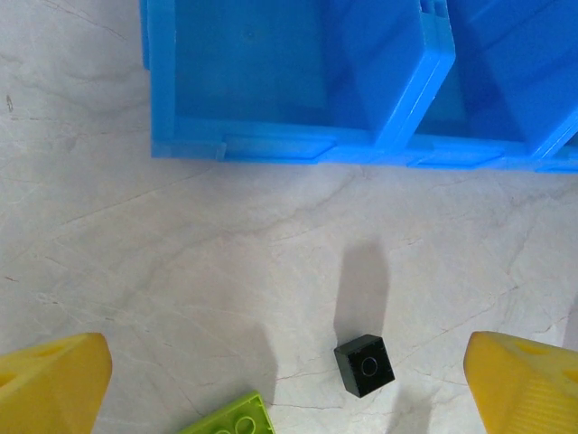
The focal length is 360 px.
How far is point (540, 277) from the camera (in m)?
0.350
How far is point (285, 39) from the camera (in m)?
0.293
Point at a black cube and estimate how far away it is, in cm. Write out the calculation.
Location: (362, 357)
Edge pixels: (356, 339), (372, 390)
Span in the image = √((372 − 356)² + (390 − 339)²) = 53 px
True span ≈ 3.5 cm
Distance from the camera = focal length × true span ÷ span in the image = 360 × 3.5 ÷ 53 = 23.8 cm
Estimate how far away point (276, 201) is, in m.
0.269
